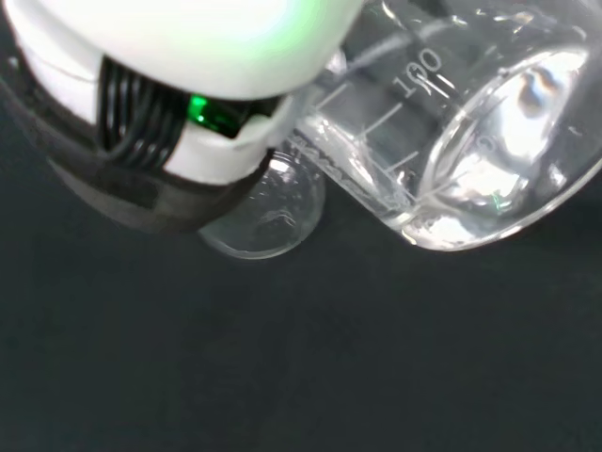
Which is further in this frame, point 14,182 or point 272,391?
point 14,182

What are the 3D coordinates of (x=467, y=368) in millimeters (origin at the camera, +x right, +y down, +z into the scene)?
(65, 57, 231)

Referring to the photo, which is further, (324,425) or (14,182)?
(14,182)

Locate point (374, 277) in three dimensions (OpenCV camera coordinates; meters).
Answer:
(0.031, 0.022, 0.253)

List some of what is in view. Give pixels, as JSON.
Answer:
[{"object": "table beaker", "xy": [269, 210]}]

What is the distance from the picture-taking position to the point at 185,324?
25.7 cm

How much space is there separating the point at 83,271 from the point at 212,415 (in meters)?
0.096

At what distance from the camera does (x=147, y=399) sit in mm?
244

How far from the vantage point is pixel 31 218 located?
29.4 cm

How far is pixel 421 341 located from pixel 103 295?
14.6 centimetres

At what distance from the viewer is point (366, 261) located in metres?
0.257

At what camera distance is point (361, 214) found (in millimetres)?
267

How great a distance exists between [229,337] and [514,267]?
0.411 ft

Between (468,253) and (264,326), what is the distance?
9.4 cm

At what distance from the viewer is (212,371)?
0.245 m

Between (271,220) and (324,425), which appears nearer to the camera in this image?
(324,425)

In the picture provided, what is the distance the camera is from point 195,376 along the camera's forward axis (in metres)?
0.246

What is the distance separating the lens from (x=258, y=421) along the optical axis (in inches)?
9.19
